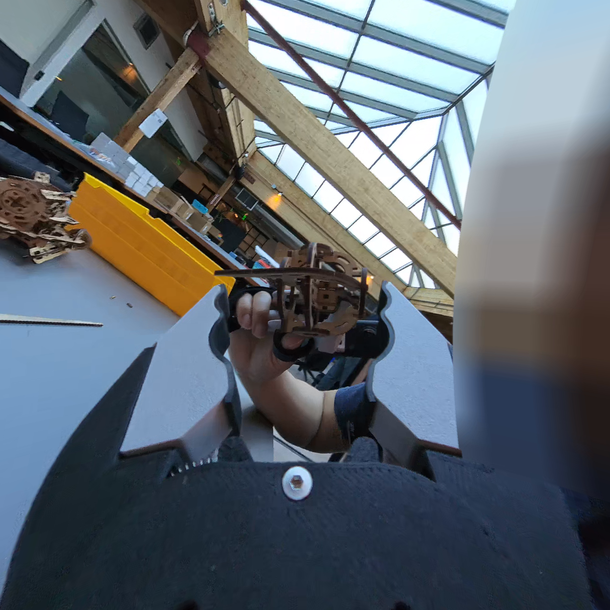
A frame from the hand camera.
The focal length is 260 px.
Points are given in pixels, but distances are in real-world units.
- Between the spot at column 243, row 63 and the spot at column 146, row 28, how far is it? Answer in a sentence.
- Going straight from the spot at column 146, row 28 to the spot at column 243, row 63 covers 2.03 metres.
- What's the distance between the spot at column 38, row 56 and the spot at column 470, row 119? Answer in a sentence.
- From the spot at column 38, row 56 to the spot at column 470, row 119 it is 7.00 metres.
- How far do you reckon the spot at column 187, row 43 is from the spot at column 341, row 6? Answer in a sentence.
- The distance of the spot at column 187, row 43 from the spot at column 341, row 6 is about 2.46 metres.
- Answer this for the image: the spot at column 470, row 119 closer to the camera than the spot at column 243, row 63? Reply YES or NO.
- NO
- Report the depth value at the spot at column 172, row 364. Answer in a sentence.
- The scene depth at the spot at column 172, row 364 is 0.08 metres.
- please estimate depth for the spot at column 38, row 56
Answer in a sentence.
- The depth of the spot at column 38, row 56 is 3.52 metres.
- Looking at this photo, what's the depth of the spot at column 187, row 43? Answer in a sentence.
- Along the camera's viewing axis, the spot at column 187, row 43 is 3.79 metres out.
